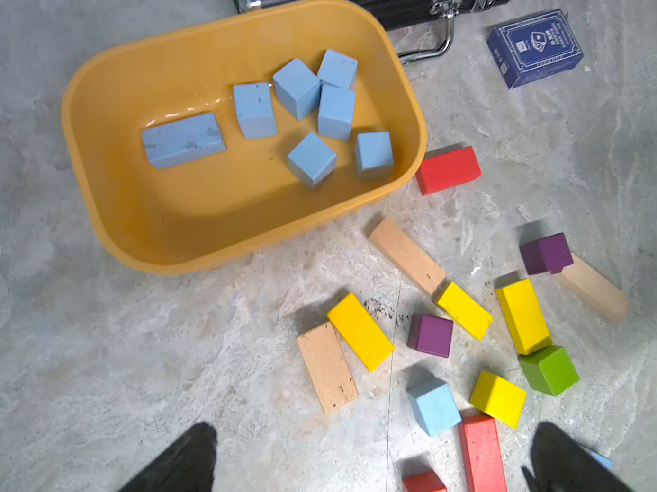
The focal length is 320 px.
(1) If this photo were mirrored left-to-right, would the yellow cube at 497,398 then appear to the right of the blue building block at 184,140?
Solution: no
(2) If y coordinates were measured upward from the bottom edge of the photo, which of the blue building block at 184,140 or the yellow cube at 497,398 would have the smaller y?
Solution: the yellow cube
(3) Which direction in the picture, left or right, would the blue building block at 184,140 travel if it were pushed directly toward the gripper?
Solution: right
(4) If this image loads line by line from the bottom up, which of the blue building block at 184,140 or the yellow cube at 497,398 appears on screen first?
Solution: the yellow cube
